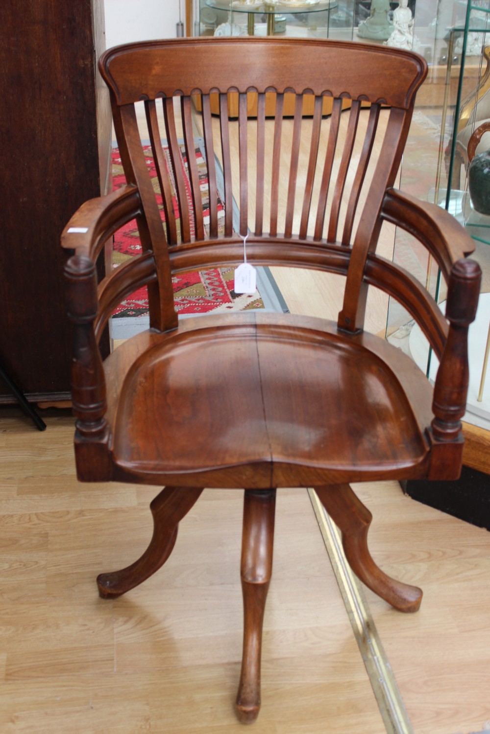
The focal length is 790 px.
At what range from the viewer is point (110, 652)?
139 centimetres

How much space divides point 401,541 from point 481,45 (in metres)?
1.00

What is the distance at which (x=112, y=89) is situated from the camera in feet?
3.94

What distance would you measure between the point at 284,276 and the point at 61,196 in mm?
1161

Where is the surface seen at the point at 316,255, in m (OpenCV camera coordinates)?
(0.12, -0.19, 1.32)

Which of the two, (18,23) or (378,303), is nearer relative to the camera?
(18,23)

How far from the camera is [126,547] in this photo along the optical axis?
161 centimetres

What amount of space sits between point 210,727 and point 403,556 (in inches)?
21.1

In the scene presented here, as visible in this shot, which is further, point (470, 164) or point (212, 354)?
point (470, 164)

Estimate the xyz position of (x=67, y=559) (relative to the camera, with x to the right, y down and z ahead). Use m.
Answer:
(-0.36, 0.39, 1.59)

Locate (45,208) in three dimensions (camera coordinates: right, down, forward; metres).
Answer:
(-0.43, -0.34, 1.71)

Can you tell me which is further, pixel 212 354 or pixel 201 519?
pixel 201 519

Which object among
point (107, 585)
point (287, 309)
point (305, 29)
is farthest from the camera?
point (305, 29)

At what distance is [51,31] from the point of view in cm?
155

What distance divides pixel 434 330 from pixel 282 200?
2353mm

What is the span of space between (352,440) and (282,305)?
1453mm

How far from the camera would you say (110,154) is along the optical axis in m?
2.13

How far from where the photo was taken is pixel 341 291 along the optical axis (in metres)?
2.62

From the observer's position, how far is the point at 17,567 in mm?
1562

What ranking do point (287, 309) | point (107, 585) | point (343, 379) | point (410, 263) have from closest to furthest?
point (343, 379) < point (107, 585) < point (410, 263) < point (287, 309)

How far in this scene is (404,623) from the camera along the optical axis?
4.77ft

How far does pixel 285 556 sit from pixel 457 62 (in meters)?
1.02

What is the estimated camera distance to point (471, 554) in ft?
5.28
